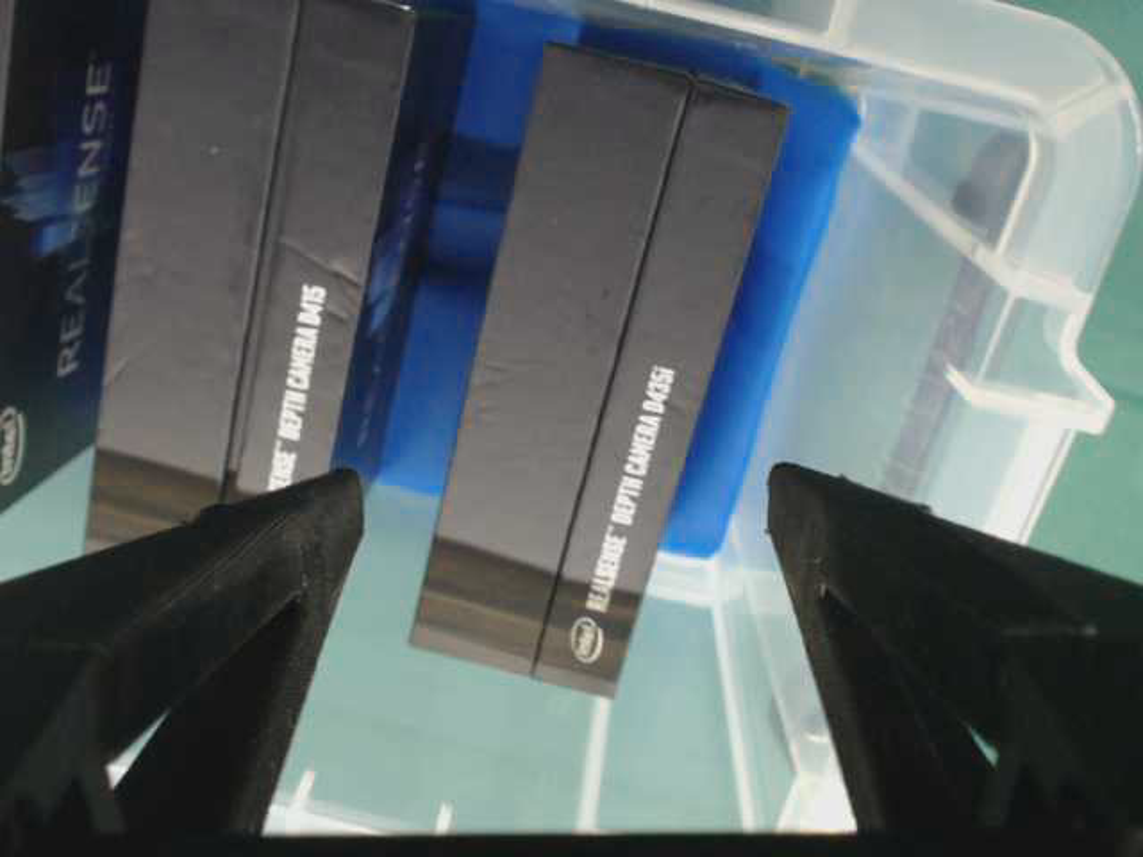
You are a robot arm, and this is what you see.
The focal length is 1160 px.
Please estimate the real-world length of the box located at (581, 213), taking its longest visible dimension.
Judging from the image, the box located at (581, 213) is about 141 mm long.
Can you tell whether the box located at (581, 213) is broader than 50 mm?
No.
